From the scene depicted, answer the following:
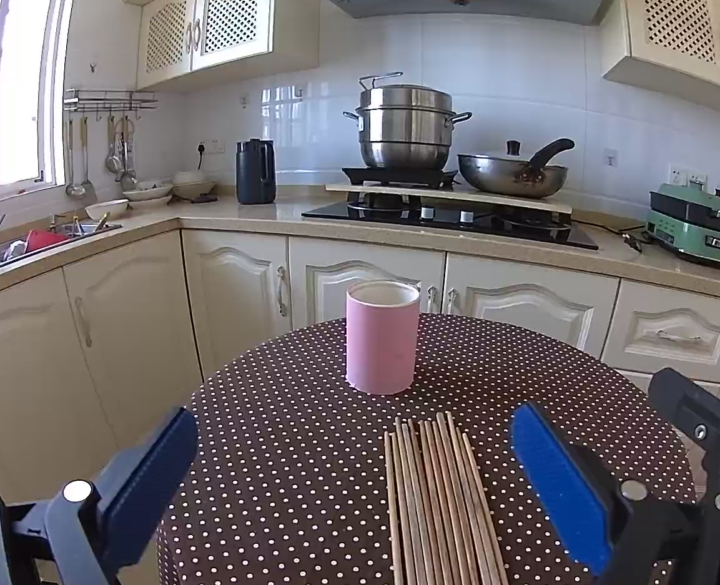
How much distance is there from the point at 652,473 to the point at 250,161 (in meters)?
1.347

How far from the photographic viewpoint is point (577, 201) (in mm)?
1190

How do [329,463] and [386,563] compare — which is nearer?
[386,563]

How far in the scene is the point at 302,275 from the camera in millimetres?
1010

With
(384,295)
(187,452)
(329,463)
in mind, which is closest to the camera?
(187,452)

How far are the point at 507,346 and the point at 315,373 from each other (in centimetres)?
28.2

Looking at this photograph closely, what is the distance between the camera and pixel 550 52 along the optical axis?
104.3 centimetres

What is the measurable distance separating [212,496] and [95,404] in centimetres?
86.7

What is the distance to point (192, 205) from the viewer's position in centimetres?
137.6

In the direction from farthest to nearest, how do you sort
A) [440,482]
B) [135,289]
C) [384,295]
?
[135,289] → [384,295] → [440,482]

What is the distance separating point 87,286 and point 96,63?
105.8 centimetres

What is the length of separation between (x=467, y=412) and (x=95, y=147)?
1647mm

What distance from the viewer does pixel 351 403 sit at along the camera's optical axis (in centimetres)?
41.4

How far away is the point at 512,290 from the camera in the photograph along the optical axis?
2.681 ft

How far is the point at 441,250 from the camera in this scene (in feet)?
2.779

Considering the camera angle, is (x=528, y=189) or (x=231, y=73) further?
(x=231, y=73)

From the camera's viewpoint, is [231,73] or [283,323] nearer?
[283,323]

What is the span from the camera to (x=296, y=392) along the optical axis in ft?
1.415

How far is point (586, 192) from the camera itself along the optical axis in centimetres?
116.6

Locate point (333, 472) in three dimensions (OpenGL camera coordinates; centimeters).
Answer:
(-2.3, -16.0, -31.6)

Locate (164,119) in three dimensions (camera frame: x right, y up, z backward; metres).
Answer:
(-0.927, 0.830, -1.531)

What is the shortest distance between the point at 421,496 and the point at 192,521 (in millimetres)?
188

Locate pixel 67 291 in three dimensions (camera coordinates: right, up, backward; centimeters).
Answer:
(-73.2, 0.7, -75.9)
